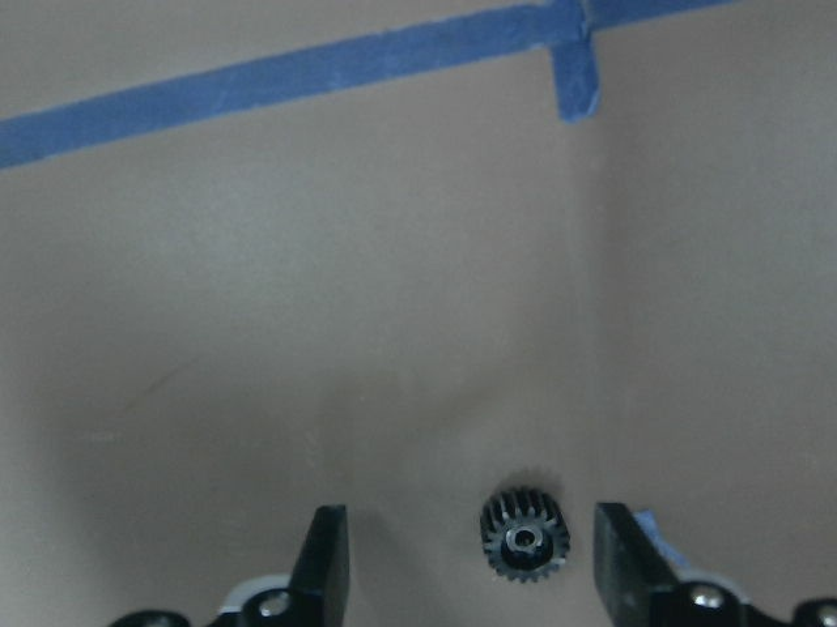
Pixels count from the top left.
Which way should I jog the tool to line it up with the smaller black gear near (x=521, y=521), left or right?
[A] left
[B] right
[B]
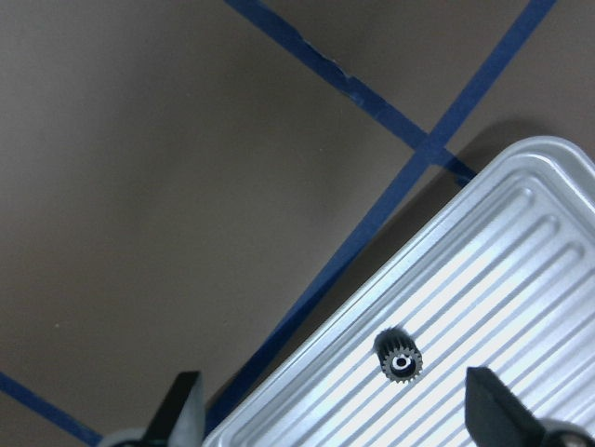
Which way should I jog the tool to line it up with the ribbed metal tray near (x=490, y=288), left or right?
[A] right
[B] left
[A]
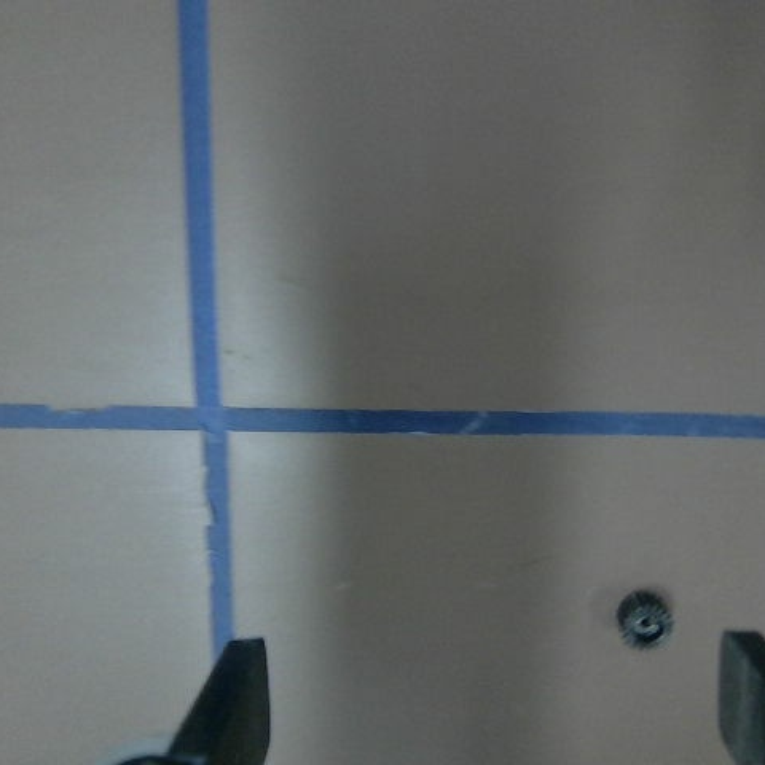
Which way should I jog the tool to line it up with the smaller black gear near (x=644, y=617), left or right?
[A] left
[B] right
[B]
